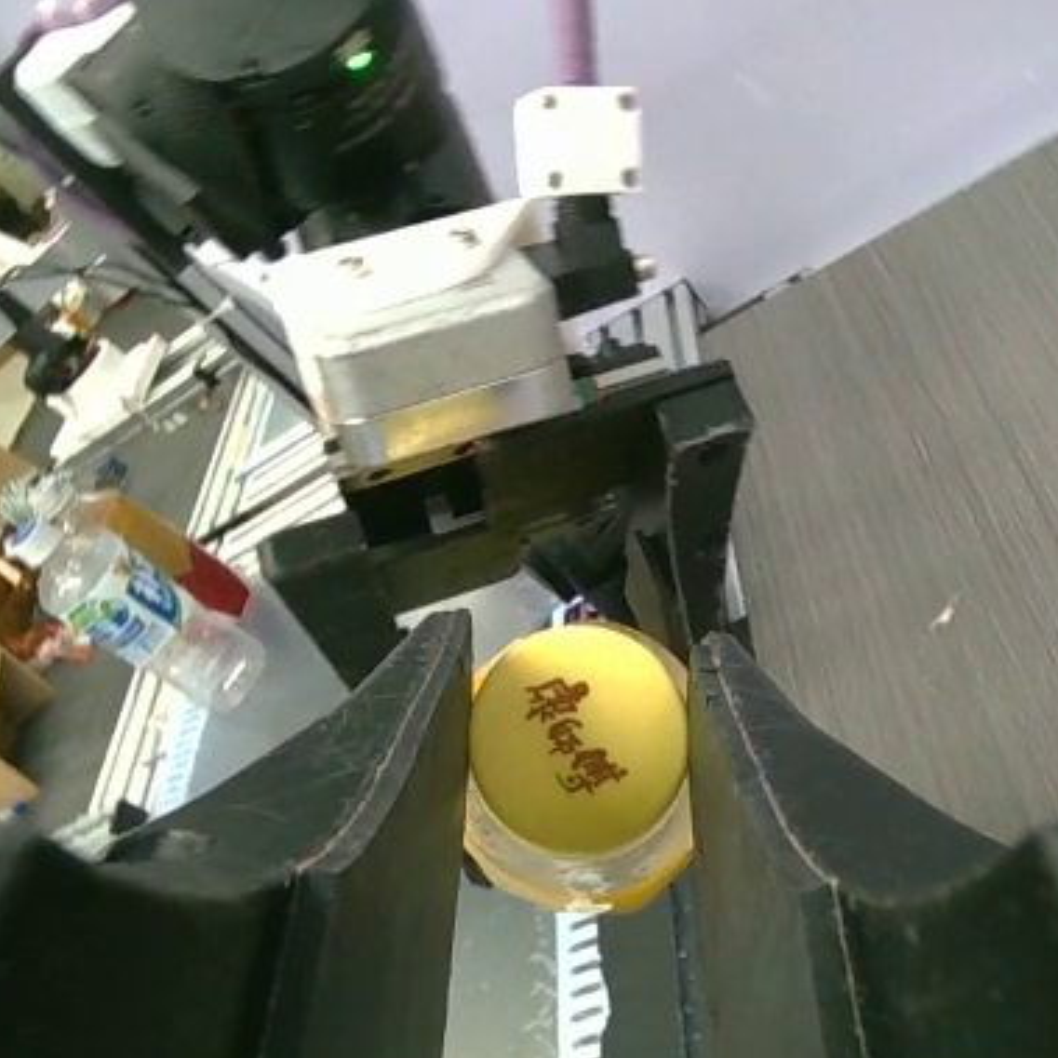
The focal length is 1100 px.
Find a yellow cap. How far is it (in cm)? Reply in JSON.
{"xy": [582, 746], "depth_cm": 13.9}
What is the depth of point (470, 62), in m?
0.724
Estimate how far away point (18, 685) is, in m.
2.908
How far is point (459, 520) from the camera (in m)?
0.281
